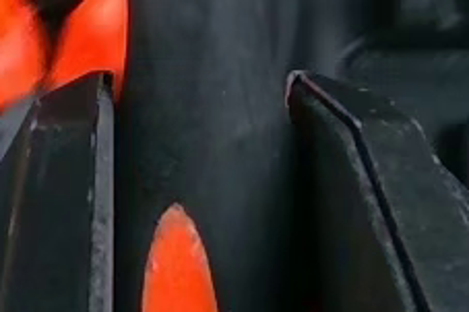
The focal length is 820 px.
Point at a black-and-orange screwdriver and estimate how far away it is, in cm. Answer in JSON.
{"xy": [191, 244], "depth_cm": 7.6}
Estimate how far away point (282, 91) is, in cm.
8.7
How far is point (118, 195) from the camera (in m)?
0.081
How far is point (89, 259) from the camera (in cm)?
6.3
